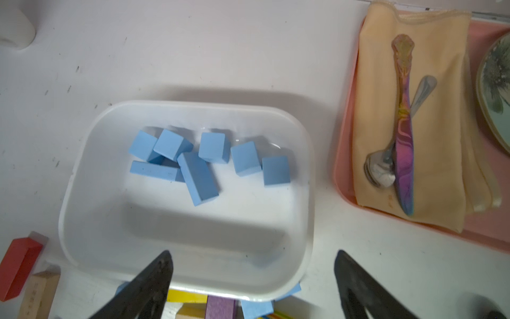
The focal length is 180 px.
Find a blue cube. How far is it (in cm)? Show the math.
Pixel: (245, 156)
Opposite edges: (233, 162), (258, 155)
Apparent span = sqrt((258 - 233)^2 + (162 - 155)^2) = 26 px
True span ≈ 2.9 cm
Depth = focal length * true span / apparent span = 180 * 2.9 / 26 = 20.1 cm
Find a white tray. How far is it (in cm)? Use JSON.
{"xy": [238, 242], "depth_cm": 21.7}
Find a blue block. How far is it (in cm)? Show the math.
Pixel: (199, 180)
Opposite edges: (188, 152), (207, 201)
Apparent span = sqrt((207 - 188)^2 + (201 - 152)^2) = 53 px
True span ≈ 6.0 cm
Depth = focal length * true span / apparent span = 180 * 6.0 / 53 = 20.4 cm
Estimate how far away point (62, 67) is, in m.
0.303
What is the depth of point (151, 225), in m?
0.231
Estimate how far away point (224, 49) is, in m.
0.283
